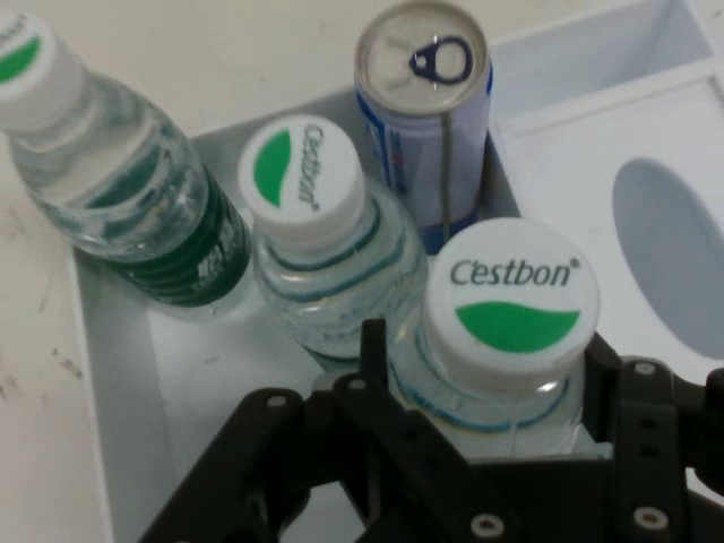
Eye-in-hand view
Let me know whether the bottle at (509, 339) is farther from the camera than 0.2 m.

no

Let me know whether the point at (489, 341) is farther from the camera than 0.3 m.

no

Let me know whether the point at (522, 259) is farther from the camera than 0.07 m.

yes

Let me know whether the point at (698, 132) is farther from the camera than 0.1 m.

yes

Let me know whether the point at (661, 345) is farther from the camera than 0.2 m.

yes

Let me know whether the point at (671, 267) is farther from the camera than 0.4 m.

no

